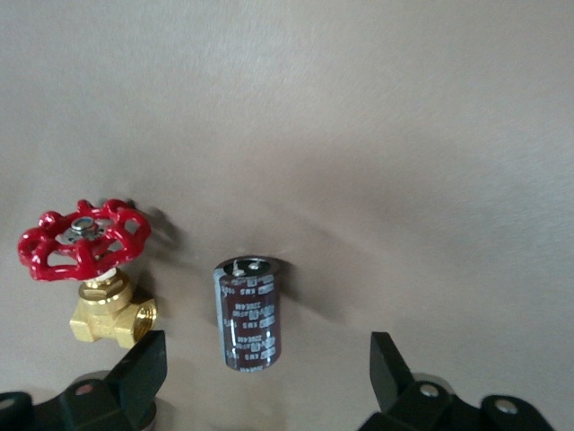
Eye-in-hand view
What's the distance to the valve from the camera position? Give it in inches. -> about 5.4 in
